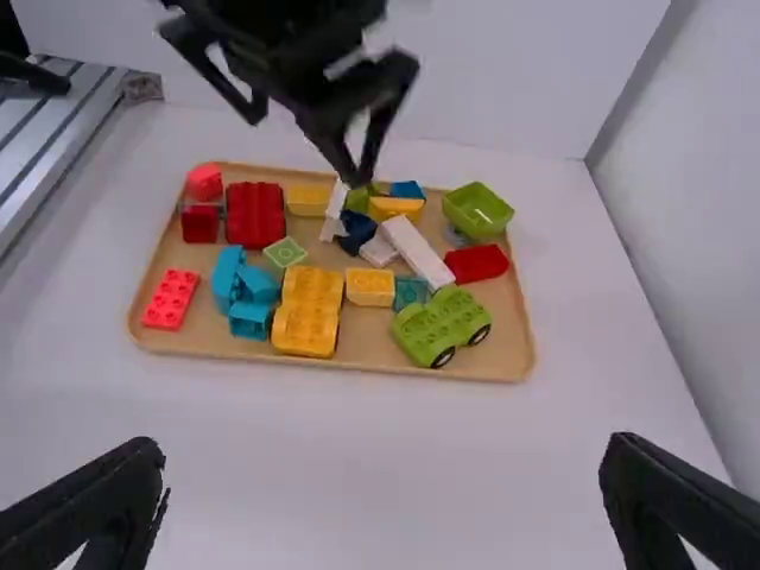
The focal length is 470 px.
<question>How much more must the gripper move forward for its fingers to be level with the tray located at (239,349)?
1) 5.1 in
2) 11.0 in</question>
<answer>2)</answer>
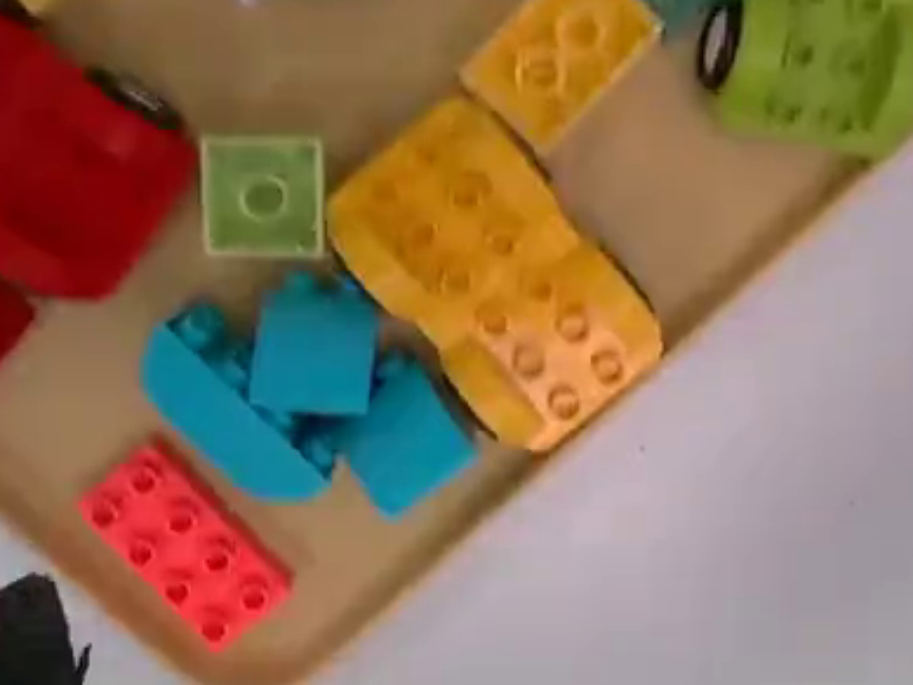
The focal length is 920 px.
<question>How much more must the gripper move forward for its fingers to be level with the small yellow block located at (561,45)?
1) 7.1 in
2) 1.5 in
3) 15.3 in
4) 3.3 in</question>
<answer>1)</answer>
